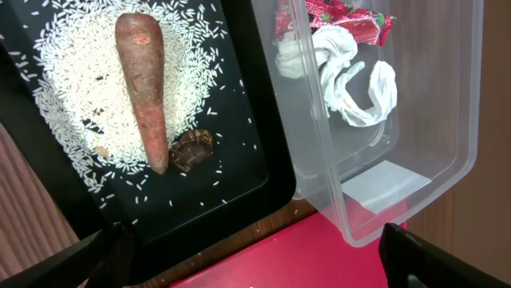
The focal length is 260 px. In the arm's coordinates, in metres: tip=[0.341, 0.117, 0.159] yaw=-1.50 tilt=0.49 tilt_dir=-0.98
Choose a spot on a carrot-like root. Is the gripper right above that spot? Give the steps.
Carrot-like root: pixel (144, 89)
Spot straight below the gripper: (184, 150)
Gap right in the image ≈ -0.028 m
Gap up in the image ≈ 0.051 m
Image right, in the arm's axes = (cos(yaw), sin(yaw)) = (cos(-1.50), sin(-1.50)) = (0.071, -0.997)
Image up, in the arm's axes = (-sin(yaw), cos(yaw)) = (0.997, 0.071)
Move = gap right × image right + gap up × image up = -0.028 × (0.071, -0.997) + 0.051 × (0.997, 0.071) = (0.049, 0.032) m
Goal = tip + move = (0.341, 0.117) + (0.049, 0.032) = (0.390, 0.149) m
Length of the move = √(0.049² + 0.032²) = 0.059 m
Lined up (within 0.02 m)? 0.059 ≥ 0.02, so no
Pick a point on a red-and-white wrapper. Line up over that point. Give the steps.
Red-and-white wrapper: pixel (335, 17)
Spot straight below the gripper: (184, 150)
Gap right in the image ≈ 0.150 m
Gap up in the image ≈ 0.121 m
Image right, in the arm's axes = (cos(yaw), sin(yaw)) = (cos(-1.50), sin(-1.50)) = (0.071, -0.997)
Image up, in the arm's axes = (-sin(yaw), cos(yaw)) = (0.997, 0.071)
Move = gap right × image right + gap up × image up = 0.150 × (0.071, -0.997) + 0.121 × (0.997, 0.071) = (0.131, -0.141) m
Goal = tip + move = (0.341, 0.117) + (0.131, -0.141) = (0.472, -0.024) m
Length of the move = √(0.131² + (-0.141)²) = 0.192 m
Already lined up (within 0.02 m)? 0.192 ≥ 0.02, so no
